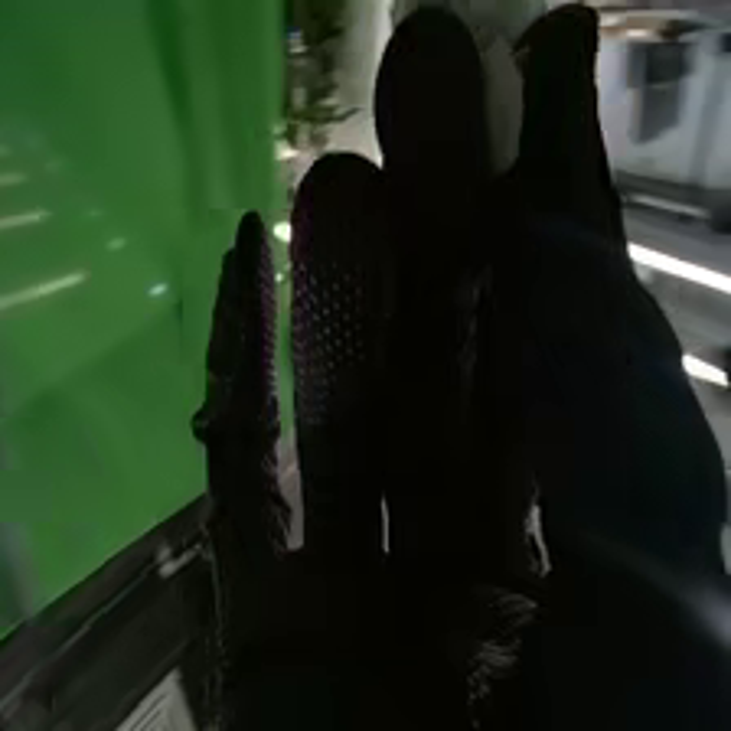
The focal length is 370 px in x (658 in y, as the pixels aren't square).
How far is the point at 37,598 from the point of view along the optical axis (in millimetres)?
1060

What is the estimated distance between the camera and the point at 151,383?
3.908 ft

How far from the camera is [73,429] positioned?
1.057m

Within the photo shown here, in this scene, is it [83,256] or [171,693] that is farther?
[171,693]

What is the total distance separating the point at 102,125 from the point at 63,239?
0.653 feet

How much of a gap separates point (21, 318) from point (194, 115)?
543 mm

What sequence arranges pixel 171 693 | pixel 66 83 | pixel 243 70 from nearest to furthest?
pixel 66 83
pixel 243 70
pixel 171 693

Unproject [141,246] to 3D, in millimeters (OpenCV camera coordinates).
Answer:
(-682, -197, 1100)

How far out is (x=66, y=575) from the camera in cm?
110.7

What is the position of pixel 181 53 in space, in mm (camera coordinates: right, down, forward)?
(-555, -513, 1080)

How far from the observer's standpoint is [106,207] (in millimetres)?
1020

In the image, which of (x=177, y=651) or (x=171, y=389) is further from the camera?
(x=177, y=651)

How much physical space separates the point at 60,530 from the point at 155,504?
255 millimetres

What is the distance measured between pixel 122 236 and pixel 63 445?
0.375 metres

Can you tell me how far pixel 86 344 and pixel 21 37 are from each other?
440 millimetres

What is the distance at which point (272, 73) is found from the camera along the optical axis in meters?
1.315

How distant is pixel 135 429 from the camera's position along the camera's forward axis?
1.180m

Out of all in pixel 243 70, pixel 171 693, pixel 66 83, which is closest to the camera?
pixel 66 83

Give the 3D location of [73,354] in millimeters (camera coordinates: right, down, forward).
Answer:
(-832, -14, 1027)

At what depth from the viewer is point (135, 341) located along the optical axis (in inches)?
44.64

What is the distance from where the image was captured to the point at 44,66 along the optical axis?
0.883 meters

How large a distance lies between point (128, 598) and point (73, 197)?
144.0 centimetres

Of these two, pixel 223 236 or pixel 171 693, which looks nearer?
pixel 223 236
